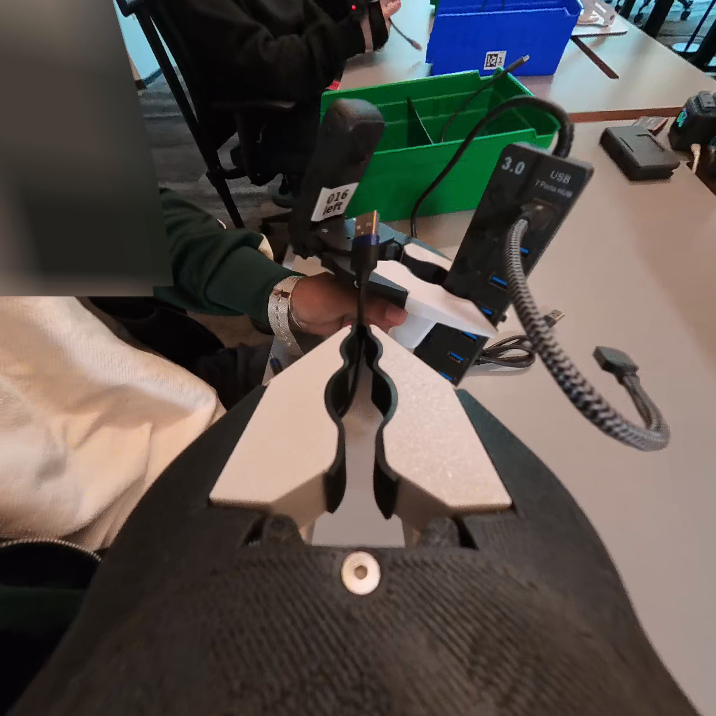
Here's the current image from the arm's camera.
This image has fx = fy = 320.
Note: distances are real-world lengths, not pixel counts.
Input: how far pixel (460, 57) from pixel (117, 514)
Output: roughly 98.8 centimetres
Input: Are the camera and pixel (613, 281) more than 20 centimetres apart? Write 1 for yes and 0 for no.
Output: 1
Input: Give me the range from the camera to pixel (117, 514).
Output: roughly 26.6 centimetres
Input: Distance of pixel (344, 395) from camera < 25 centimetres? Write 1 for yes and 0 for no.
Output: 1
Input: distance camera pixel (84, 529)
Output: roughly 25.0 centimetres
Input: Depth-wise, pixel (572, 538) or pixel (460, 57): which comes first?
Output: pixel (572, 538)
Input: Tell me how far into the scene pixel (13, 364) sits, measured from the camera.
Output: roughly 22.4 centimetres
